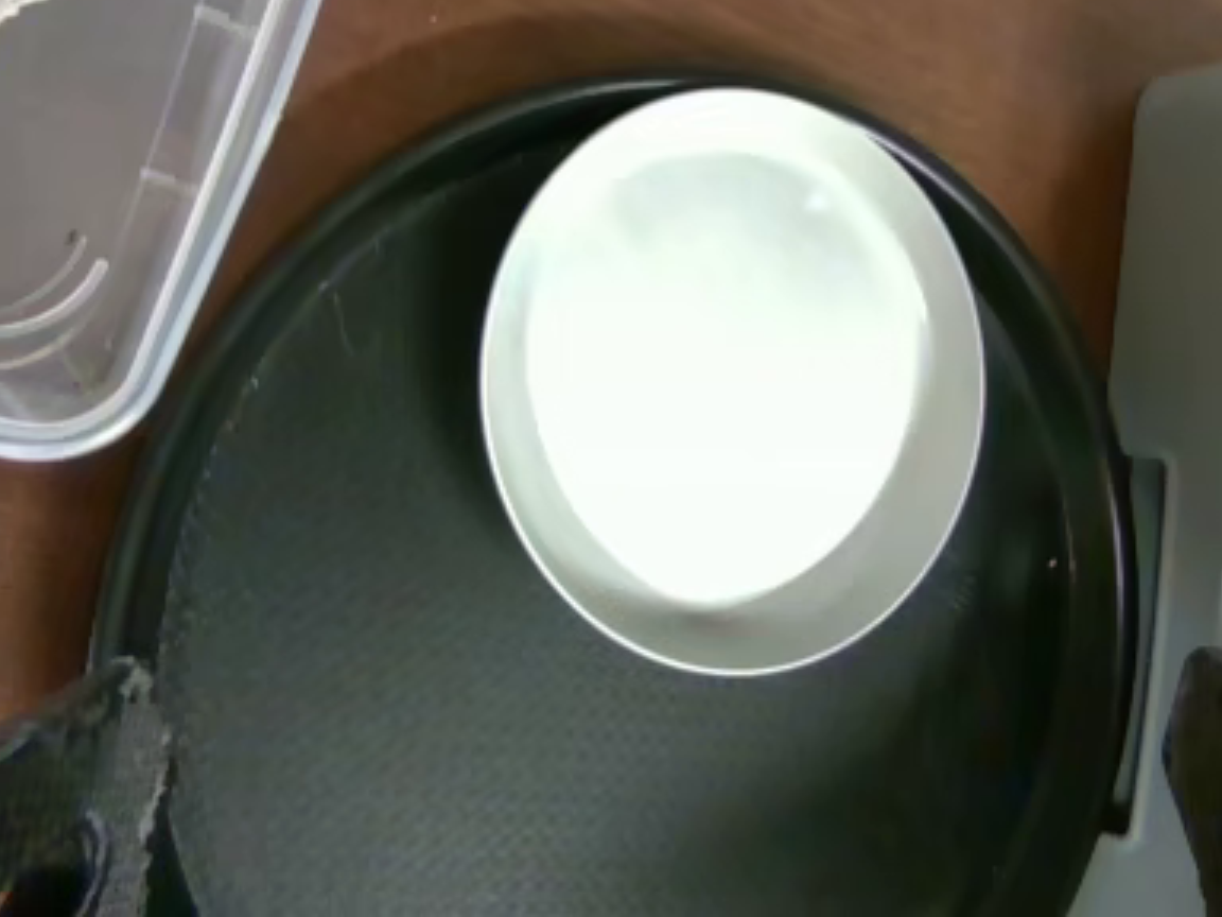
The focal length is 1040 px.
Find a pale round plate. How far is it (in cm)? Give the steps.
Pixel: (733, 370)
Edges: (731, 90), (731, 673)
Size in the image = 673 - 90 = 583 px
Actual size ≈ 18.9 cm
Distance = focal length * actual size / size in the image = 1040 * 18.9 / 583 = 33.7 cm
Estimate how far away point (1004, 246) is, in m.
0.386
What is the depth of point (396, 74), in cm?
30.8
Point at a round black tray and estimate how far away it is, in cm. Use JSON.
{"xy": [443, 759], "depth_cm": 30.0}
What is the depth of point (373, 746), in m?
0.292
